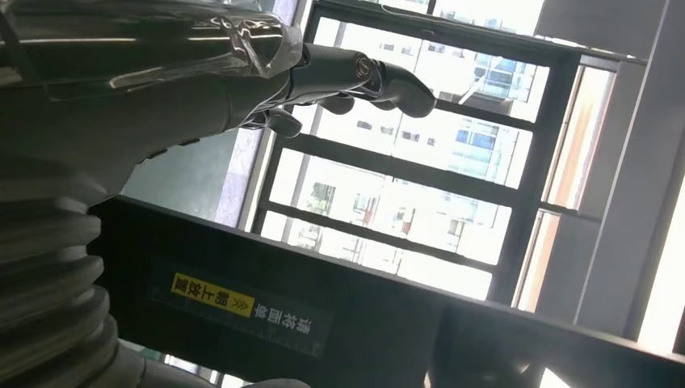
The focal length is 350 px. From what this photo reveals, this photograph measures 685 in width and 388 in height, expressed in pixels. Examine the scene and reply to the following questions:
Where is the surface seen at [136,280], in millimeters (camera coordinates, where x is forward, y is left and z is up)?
(379, 225, -91)

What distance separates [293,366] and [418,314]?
13.7 centimetres

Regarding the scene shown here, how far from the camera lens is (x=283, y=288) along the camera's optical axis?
0.36m

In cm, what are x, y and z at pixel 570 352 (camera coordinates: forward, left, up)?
(31.8, -21.0, -14.3)

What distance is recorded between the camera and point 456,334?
0.34 metres

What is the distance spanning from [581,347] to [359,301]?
207 millimetres

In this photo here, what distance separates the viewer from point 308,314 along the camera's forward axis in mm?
356

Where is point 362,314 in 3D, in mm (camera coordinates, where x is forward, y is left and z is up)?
(349, -20, -117)

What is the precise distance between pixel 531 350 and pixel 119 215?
0.45 meters

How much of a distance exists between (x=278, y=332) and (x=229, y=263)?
0.09 meters

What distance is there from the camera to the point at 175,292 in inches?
14.71

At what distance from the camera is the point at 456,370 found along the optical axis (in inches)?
13.17

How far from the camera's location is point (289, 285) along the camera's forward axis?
0.36m

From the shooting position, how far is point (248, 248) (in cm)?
36.7

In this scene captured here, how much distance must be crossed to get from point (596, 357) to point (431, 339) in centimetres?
14.7

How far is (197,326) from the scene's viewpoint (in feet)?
1.21

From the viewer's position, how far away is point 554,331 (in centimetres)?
32.0

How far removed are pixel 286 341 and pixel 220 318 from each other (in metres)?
0.07
